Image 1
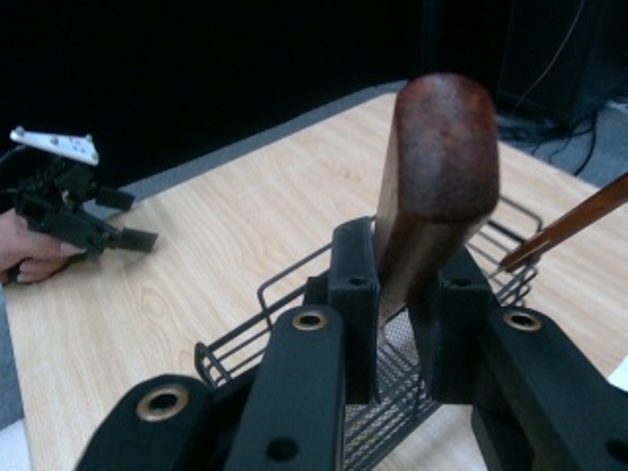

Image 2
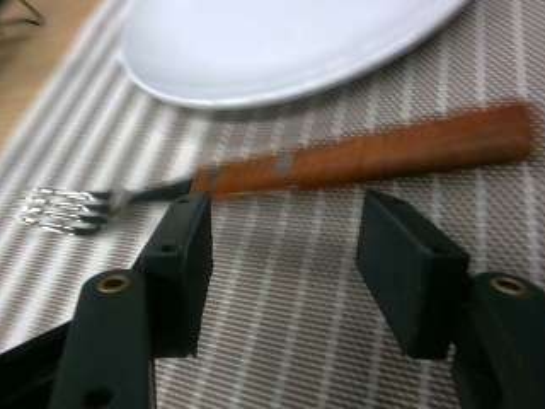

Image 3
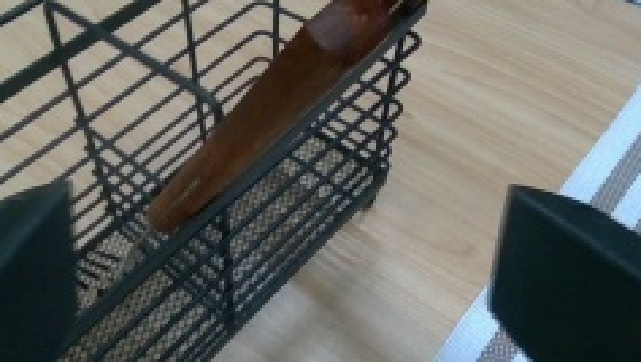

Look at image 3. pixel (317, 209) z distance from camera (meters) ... 0.300
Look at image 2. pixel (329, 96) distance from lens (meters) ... 0.163
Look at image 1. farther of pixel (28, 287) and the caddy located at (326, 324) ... pixel (28, 287)
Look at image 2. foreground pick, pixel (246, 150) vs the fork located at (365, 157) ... fork located at (365, 157)
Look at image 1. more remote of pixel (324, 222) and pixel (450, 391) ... pixel (324, 222)
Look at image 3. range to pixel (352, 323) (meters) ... 0.270
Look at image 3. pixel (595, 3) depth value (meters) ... 0.438
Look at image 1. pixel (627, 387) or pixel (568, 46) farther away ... pixel (568, 46)
